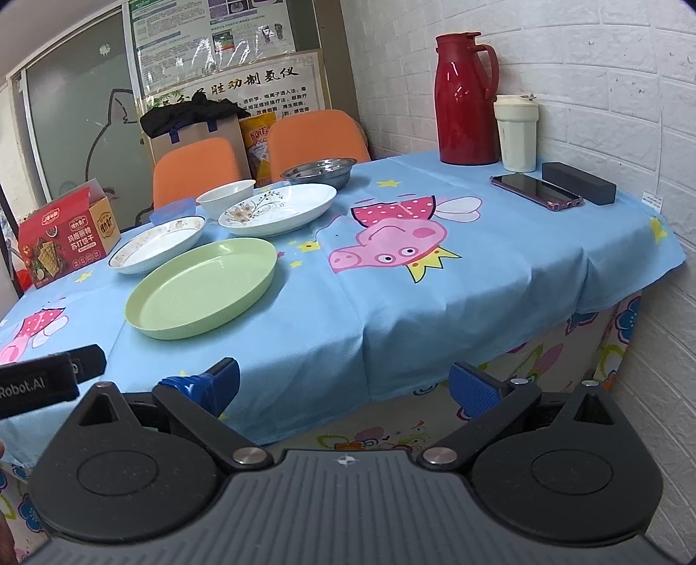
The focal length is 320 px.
Q: the black case at 579,187 further than 25 cm from cam
Answer yes or no.
A: yes
Q: the phone at 535,191 further than 86 cm from cam
Answer yes or no.
A: no
Q: the green plate at 202,287 further than 70 cm from cam
Answer yes or no.
A: no
Q: the white bowl at 225,198 further than 30 cm from cam
Answer yes or no.
A: yes
Q: the white cup at 518,133 further than 40 cm from cam
Answer yes or no.
A: yes
Q: the surface at 197,251 further than 75 cm from cam
Answer yes or no.
A: no
Q: From the camera's point of view, is the red thermos at 466,98 more than 93 cm away? Answer yes or no.
A: no
Q: I want to know how far the flower-patterned white plate at 279,207 is from the white cup at 518,133. Report lengths in cm.
A: approximately 45.2 cm
